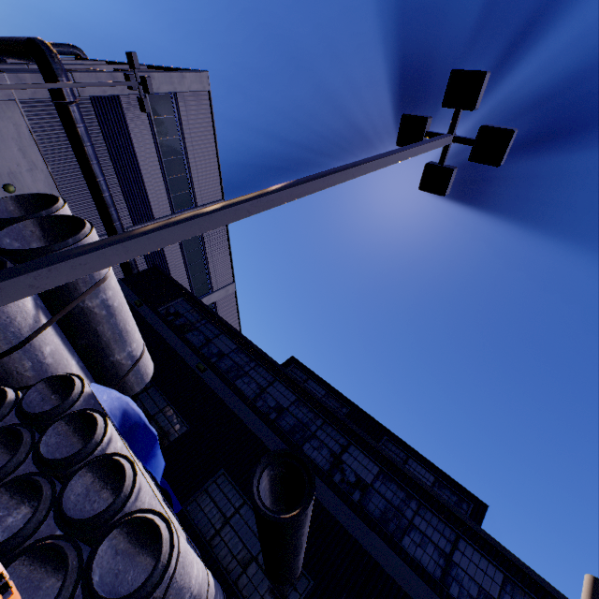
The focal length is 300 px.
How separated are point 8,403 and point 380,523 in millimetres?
9700

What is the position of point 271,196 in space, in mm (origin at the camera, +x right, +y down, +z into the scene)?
(-322, -1205, 3488)

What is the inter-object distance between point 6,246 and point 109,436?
558 centimetres

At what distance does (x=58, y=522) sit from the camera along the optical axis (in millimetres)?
4023

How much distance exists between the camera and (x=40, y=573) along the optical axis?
402 cm

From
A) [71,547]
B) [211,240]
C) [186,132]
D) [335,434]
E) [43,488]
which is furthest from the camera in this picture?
[211,240]

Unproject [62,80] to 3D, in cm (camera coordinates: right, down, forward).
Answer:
(-1043, -965, 1316)

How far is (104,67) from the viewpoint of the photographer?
20906mm

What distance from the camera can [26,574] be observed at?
3834 mm

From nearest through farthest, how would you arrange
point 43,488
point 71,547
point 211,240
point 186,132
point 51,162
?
1. point 71,547
2. point 43,488
3. point 51,162
4. point 186,132
5. point 211,240

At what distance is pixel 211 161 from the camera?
21.6 metres

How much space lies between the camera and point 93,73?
48.3 ft

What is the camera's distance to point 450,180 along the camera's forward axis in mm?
7035

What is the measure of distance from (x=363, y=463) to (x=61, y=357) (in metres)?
9.44

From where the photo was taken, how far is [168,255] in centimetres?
2241

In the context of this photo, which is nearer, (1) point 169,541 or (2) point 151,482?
(1) point 169,541

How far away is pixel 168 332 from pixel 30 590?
11173mm

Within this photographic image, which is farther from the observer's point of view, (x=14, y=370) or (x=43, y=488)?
(x=14, y=370)

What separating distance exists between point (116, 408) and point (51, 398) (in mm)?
1189

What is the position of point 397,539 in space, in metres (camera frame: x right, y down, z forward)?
(2.83, 6.96, 8.68)

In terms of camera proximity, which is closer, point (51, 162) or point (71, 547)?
point (71, 547)

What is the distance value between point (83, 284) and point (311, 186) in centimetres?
651

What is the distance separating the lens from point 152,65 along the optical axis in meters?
22.1
